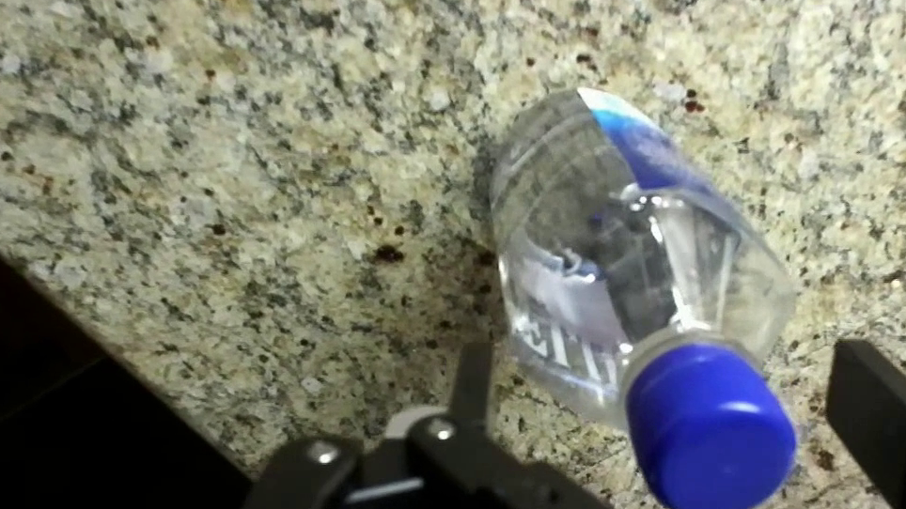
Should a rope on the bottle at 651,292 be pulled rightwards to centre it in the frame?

No.

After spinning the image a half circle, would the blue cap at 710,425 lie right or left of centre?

Left.

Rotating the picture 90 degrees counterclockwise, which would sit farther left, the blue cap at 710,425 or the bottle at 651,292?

The bottle.

